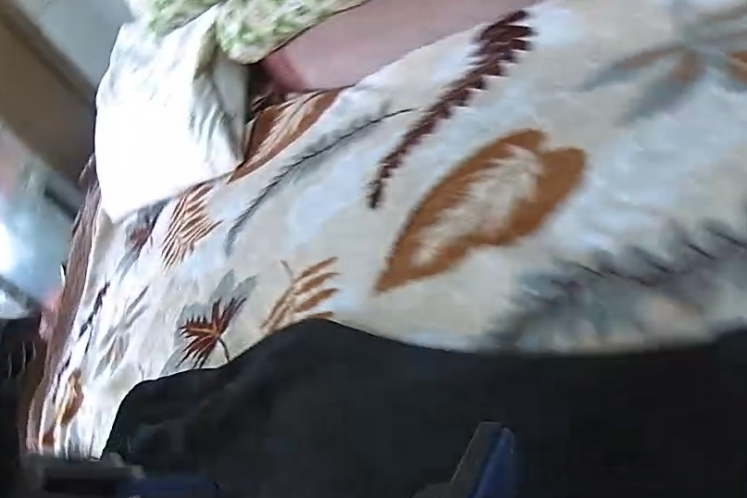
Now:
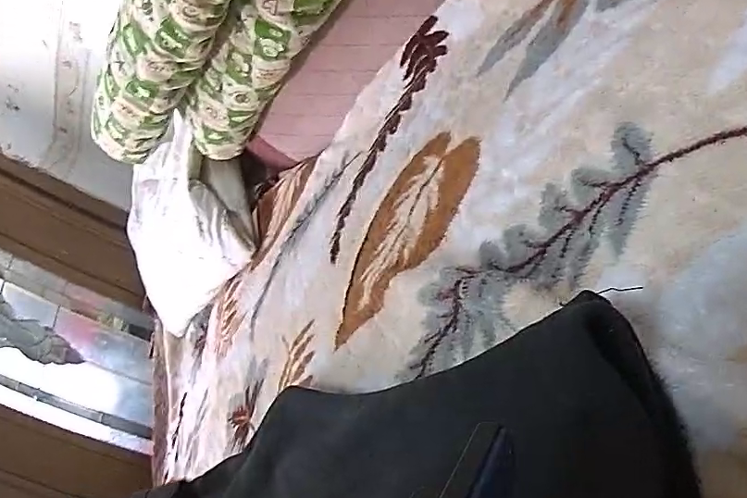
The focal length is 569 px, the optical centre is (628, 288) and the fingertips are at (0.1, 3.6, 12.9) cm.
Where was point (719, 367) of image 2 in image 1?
out of view
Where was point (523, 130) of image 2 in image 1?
[641, 164]
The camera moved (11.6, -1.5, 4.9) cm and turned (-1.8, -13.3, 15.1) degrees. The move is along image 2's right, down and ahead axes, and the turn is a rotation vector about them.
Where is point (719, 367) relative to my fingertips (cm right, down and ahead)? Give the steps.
Match in image 1: out of view, so can't triangulate
Depth by eye ≈ 15.9 cm
Right of the camera = (x - centre x) · depth / focal length = (719 - 628) · 15.9 / 569 = 2.5 cm
Down from the camera = (y - centre y) · depth / focal length = (367 - 288) · 15.9 / 569 = 2.2 cm
Offset = (right, down, depth) - fingertips = (2.5, 2.2, 15.9) - (0.1, 3.6, 12.9) = (2.4, -1.4, 3.0) cm
Would the fingertips close on that exact spot? no
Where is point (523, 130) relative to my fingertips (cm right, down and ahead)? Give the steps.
Match in image 1: (641, 164)
Lens distortion: small
Without the rotation = (641, 164) rotated by (1.8, 13.3, -15.1) degrees = (738, 125)
Disparity in x = 738 - 523 = 215 px
Pixels from centre = 738 - 628 = 110 px
Depth = (focal length · move right - pixels from centre · move ahead) / disparity = (569 · 11.6 - 110 · 4.9) / 215 = (6600.4 - 539) / 215 = 6061.4 / 215 = 28.2 cm
Right of the camera ≈ -5.4 cm
Down from the camera ≈ -8.1 cm
Offset = (right, down, depth) - fingertips = (-5.4, -8.1, 28.2) - (0.1, 3.6, 12.9) = (-5.5, -11.7, 15.3) cm
Would the fingertips close on that exact spot? no
